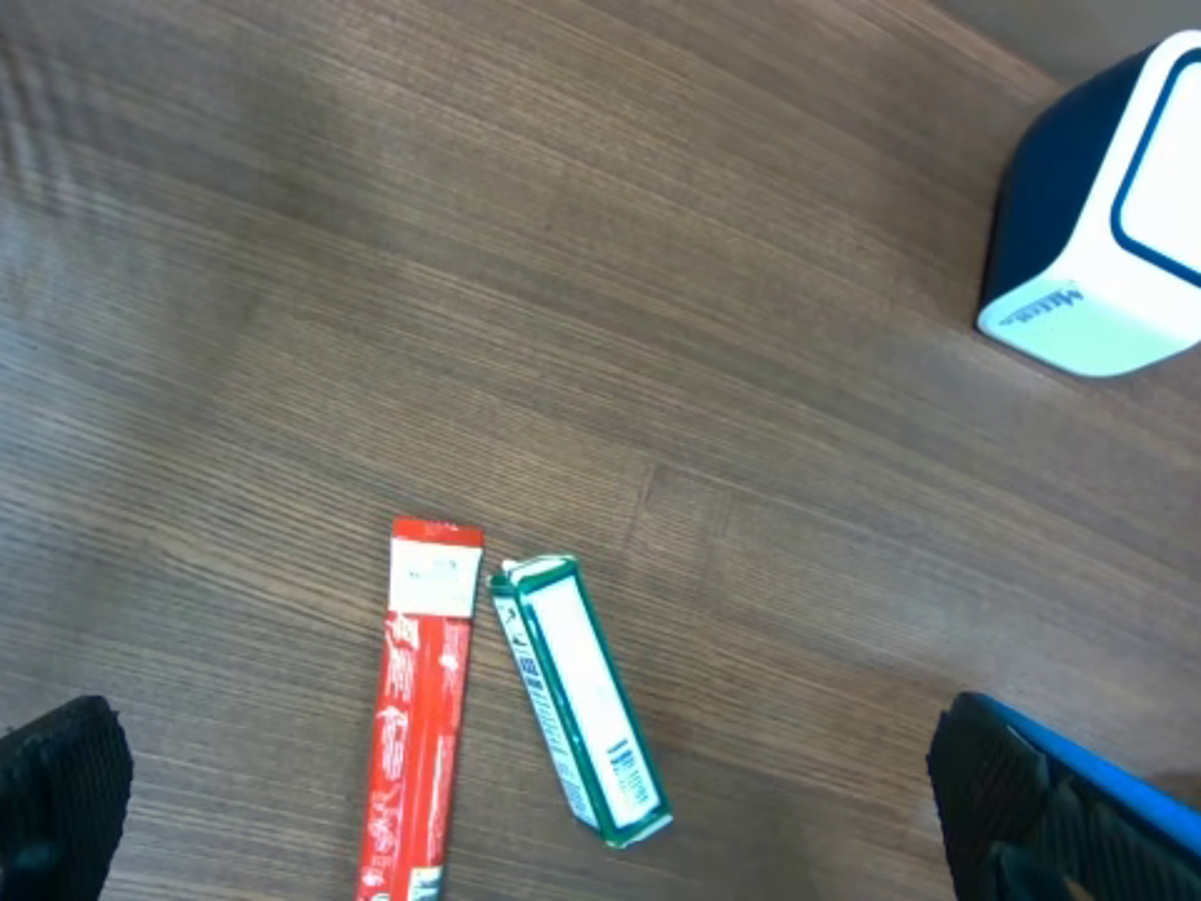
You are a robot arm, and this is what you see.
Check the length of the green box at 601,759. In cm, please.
9.9 cm
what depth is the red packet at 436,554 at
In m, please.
0.289 m
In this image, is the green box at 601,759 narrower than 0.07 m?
Yes
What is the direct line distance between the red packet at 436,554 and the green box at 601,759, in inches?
3.5 in
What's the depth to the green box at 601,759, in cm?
26.8 cm
